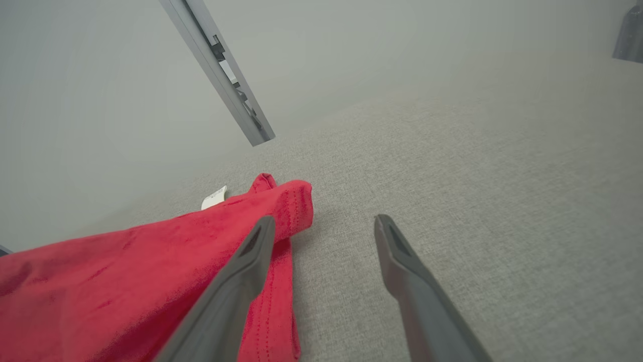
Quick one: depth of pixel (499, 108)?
The depth of pixel (499, 108) is 21.2 cm.
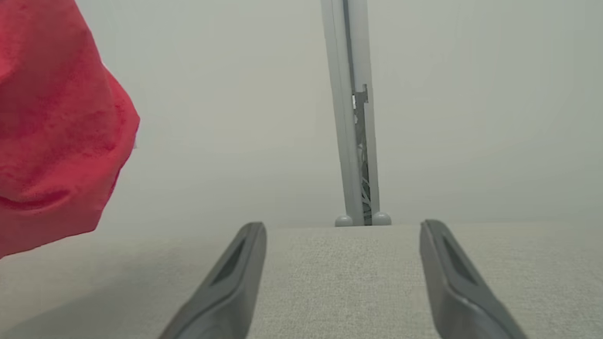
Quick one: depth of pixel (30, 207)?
The depth of pixel (30, 207) is 26.4 cm.
